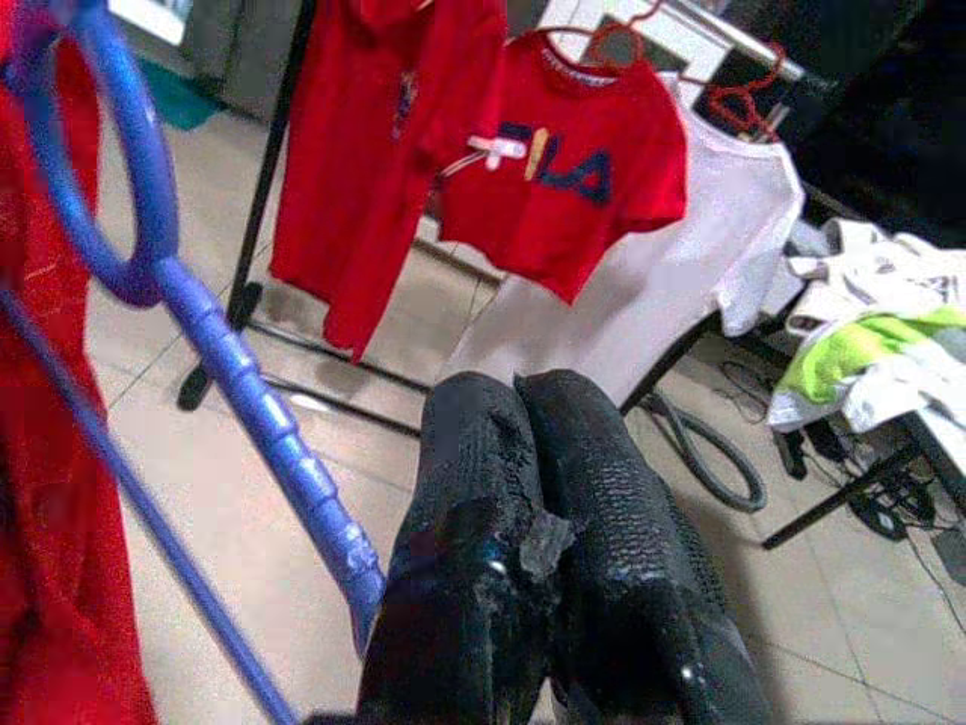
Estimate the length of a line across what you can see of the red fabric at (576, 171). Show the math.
Physical size ≈ 33.3 cm
Opposite edges: (527, 277), (623, 71)
Size in pixels = √((623 − 527)² + (277 − 71)²) = 227 px
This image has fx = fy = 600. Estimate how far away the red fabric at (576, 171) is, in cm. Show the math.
Distance = focal length × physical size ÷ size in pixels = 600 × 33.3 ÷ 227 = 88.0 cm
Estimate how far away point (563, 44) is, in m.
0.943
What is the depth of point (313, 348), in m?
1.229
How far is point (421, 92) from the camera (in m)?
0.819
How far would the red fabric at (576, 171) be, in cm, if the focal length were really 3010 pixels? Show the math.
Distance = focal length × physical size ÷ size in pixels = 3010 × 33.3 ÷ 227 = 441.6 cm
